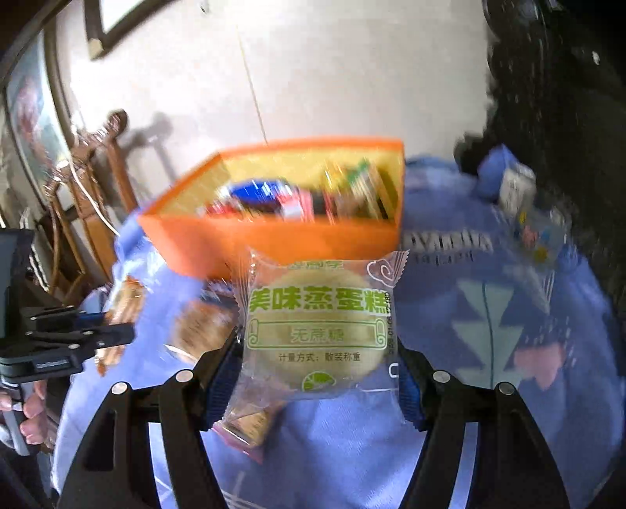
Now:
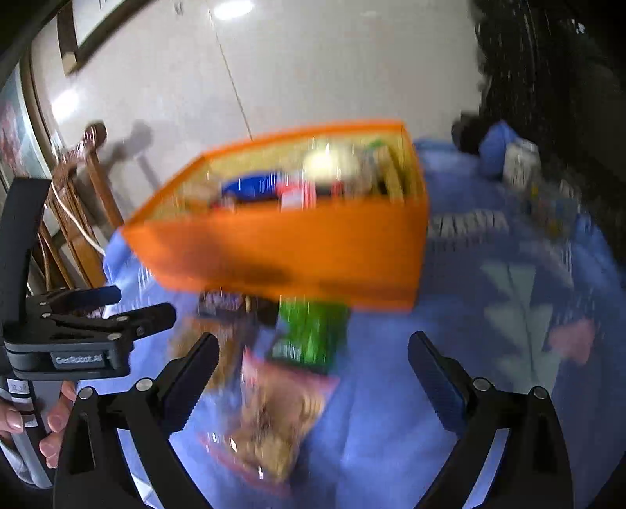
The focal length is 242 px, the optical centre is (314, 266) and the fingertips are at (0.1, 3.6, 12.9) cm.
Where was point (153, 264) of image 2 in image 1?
[164, 250]
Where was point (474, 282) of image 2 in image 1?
[448, 295]
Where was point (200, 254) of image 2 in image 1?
[207, 248]
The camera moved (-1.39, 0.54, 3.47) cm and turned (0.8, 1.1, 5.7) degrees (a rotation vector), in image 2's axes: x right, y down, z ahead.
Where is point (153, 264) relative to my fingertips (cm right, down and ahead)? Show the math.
In image 1: (164, 250)
Lens distortion: too large to triangulate
Depth ≈ 25.4 cm
Right of the camera ≈ -20.2 cm
Down from the camera ≈ -0.3 cm
From the fingertips = (right, down, depth) − fingertips = (-20.2, -0.3, 25.4) − (0.1, 3.6, 12.9) = (-20.3, -3.9, 12.5) cm
Between the fingers? no
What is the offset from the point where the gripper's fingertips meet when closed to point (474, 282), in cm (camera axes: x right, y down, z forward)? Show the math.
In image 1: (448, 295)
Lens distortion: too large to triangulate
Depth ≈ 20.0 cm
Right of the camera ≈ 15.8 cm
Down from the camera ≈ 1.6 cm
From the fingertips = (right, down, depth) − fingertips = (15.8, 1.6, 20.0) − (0.1, 3.6, 12.9) = (15.7, -2.0, 7.1) cm
Between the fingers? no
